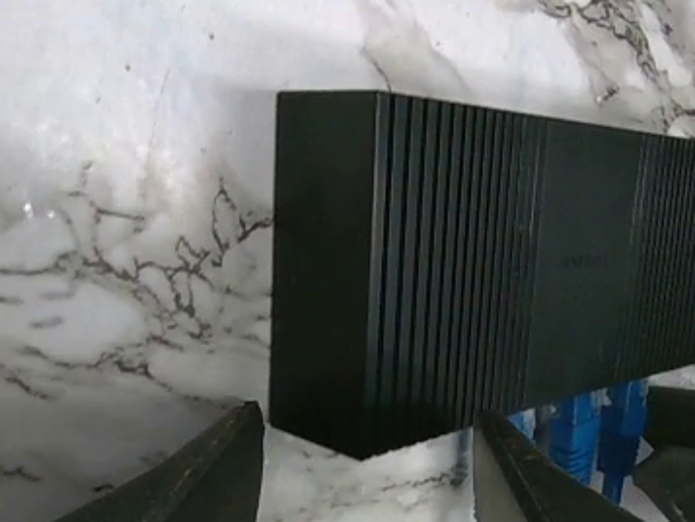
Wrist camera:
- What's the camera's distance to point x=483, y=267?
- approximately 15.2 centimetres
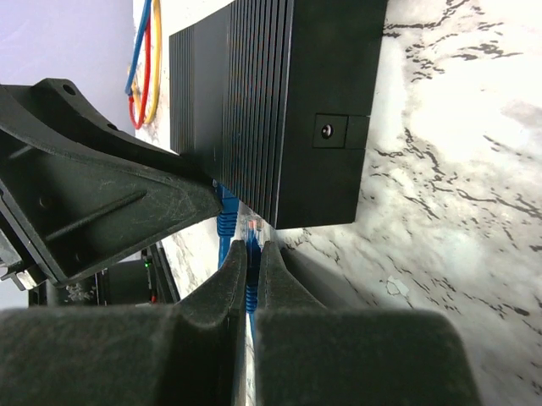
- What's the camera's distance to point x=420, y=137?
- approximately 8.1 centimetres
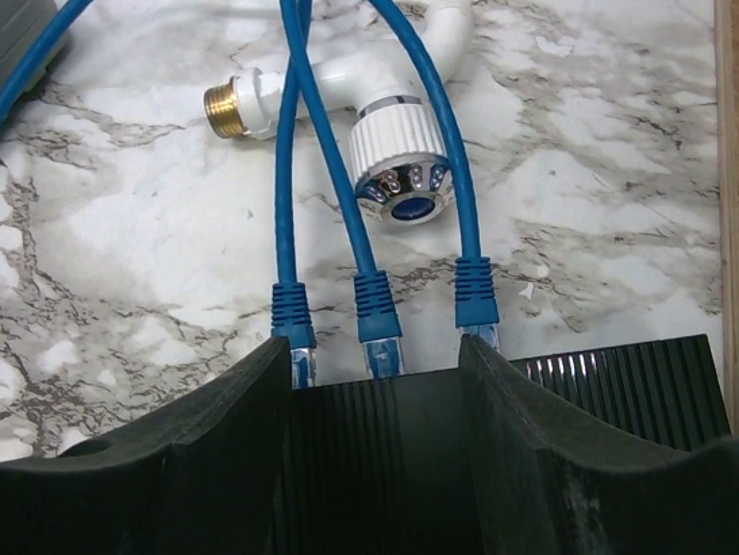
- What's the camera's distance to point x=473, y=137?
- approximately 21.0 centimetres
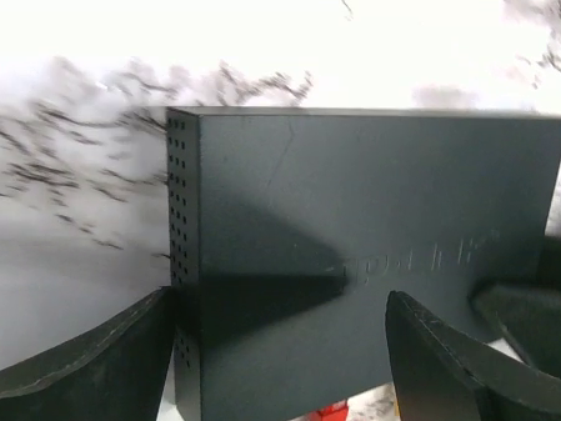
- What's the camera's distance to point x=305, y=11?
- approximately 15.1 centimetres
